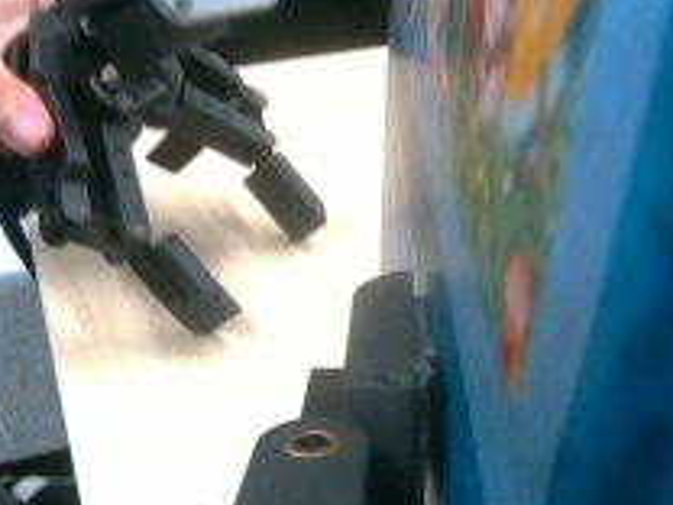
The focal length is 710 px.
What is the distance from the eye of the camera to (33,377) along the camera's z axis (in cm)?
139.8

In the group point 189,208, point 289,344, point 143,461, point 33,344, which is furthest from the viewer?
point 33,344

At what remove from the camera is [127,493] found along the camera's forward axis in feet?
0.729

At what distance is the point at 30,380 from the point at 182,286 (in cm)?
126.8

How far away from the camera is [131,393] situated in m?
0.262

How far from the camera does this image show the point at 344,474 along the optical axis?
73 mm

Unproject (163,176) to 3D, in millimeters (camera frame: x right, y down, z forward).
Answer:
(-98, -43, 414)

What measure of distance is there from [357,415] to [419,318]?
0.084 ft

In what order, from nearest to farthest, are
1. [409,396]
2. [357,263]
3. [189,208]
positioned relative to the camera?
[409,396], [357,263], [189,208]

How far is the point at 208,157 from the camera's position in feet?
1.425

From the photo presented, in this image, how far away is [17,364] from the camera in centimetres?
143.8

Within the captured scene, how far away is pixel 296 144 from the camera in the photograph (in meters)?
0.446

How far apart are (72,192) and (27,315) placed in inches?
57.08

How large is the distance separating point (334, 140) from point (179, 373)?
0.723 feet

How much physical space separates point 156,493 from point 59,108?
0.135 meters

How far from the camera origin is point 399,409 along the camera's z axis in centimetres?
8.7

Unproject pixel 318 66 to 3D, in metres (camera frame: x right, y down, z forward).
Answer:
(-0.013, -0.150, 0.577)

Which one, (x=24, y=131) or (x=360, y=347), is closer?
(x=360, y=347)

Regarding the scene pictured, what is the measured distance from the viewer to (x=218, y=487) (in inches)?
8.75

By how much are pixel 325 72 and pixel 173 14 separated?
1.089ft

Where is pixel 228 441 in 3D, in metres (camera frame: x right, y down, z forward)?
(-0.036, 0.064, 0.238)

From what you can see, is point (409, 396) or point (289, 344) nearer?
point (409, 396)

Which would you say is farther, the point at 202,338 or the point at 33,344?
the point at 33,344
